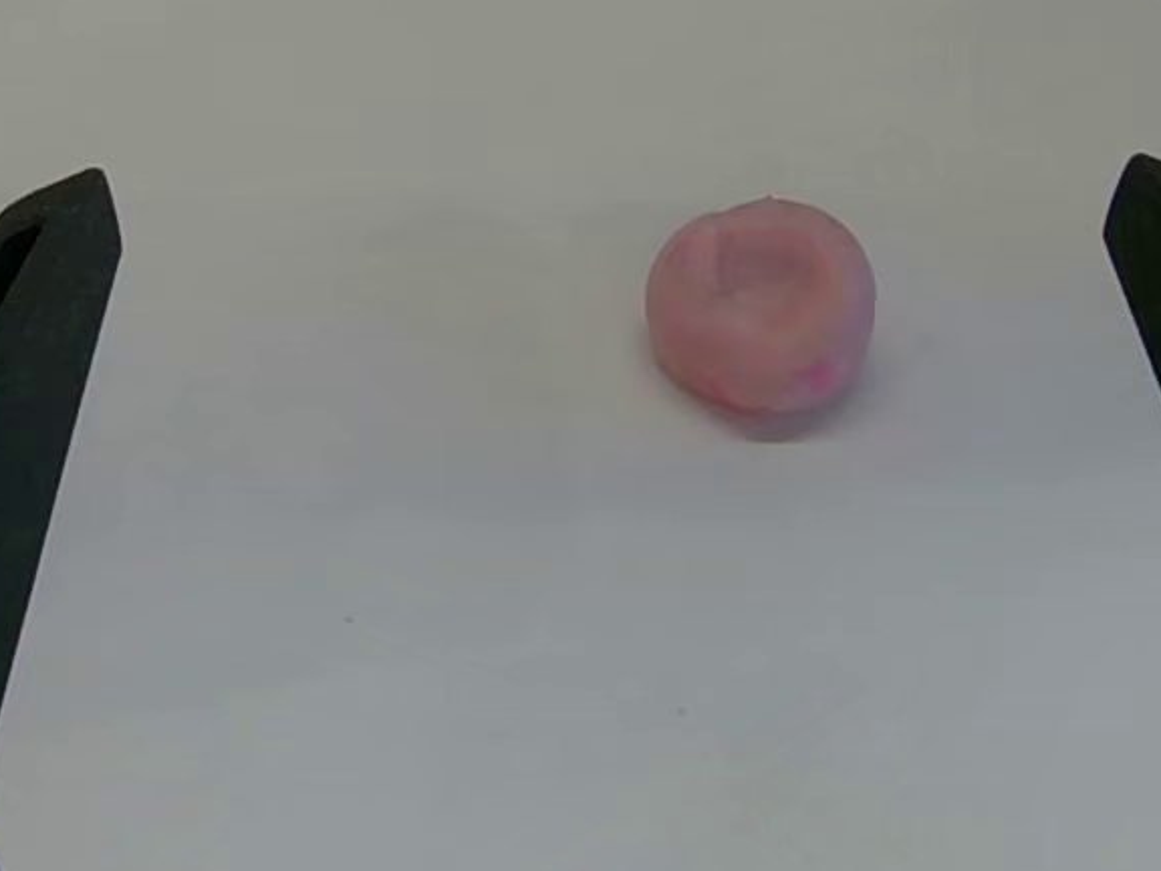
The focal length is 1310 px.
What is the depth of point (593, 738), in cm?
27.2
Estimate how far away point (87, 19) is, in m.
0.535
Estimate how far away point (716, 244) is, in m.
0.344
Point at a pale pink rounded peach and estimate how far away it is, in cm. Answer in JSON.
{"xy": [760, 275], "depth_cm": 34.0}
